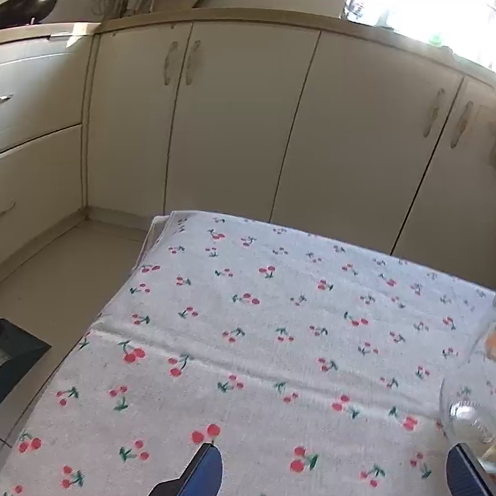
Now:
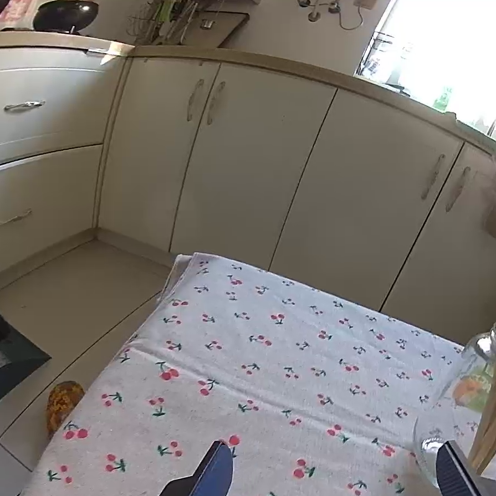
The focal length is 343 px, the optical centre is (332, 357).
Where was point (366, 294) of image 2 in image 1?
[375, 241]
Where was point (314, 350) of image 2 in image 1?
[312, 305]
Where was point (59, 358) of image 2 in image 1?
[58, 345]
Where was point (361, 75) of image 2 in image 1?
[346, 18]
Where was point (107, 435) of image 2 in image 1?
[62, 442]
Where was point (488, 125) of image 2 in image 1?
[487, 61]
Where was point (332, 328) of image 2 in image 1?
[333, 277]
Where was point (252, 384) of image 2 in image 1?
[236, 355]
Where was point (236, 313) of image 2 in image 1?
[217, 271]
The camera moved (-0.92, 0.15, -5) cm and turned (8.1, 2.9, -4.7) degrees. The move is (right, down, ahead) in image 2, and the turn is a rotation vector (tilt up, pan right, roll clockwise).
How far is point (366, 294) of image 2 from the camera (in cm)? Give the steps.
In image 1: (375, 241)
Lens distortion: too large to triangulate
Estimated depth ≈ 103.5 cm
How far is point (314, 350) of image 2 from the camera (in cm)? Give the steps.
In image 1: (312, 305)
Lens distortion: small
Corrected for the turn = (312, 305) rotated by (-8.1, -2.9, 4.7) degrees = (297, 352)
Shift in x = 297 - 314 = -17 px
Pixels from centre = 297 - 332 = -35 px
Depth = (focal length · move right - pixels from centre · move ahead) / shift = (343 · (-0.92) - (-35) · (-5)) / (-17) = (-315.56 - 175) / (-17) = -490.56 / (-17) = 28.9 cm
